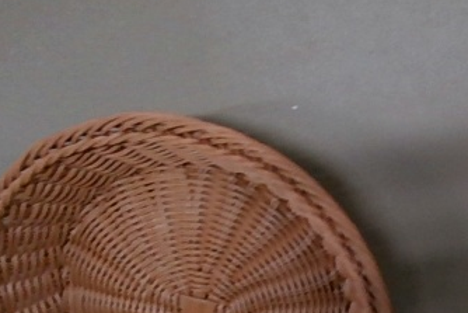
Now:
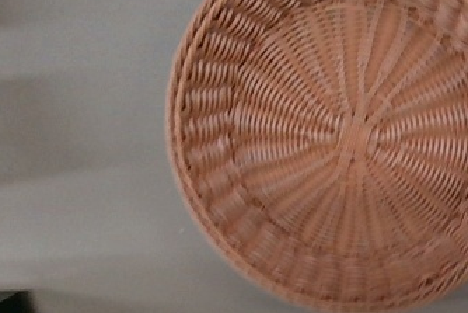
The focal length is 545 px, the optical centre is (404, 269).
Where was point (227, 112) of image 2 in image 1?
[58, 294]
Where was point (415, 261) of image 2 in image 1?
out of view
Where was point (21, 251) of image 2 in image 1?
out of view
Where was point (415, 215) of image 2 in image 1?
out of view
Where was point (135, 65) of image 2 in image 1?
out of view
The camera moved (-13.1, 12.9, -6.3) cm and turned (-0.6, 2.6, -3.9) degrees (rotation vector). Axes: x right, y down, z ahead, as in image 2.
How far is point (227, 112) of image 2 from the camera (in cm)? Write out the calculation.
Match in image 1: (58, 294)
Lens distortion: small
Corrected for the turn = (58, 294) rotated by (0.6, -2.6, 3.9) degrees = (22, 264)
Shift in x = 22 − 227 = -205 px
Pixels from centre = 22 − 404 = -382 px
Depth = (focal length × move right − pixels from centre × move ahead) / shift = (545 × (-13.1) − (-382) × (-6.3)) / (-205) = (-7139.5 − 2406.6) / (-205) = -9546.1 / (-205) = 46.6 cm
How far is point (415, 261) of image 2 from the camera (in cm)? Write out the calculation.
Match in image 1: out of view, so can't triangulate
Depth by eye ≈ 48.6 cm
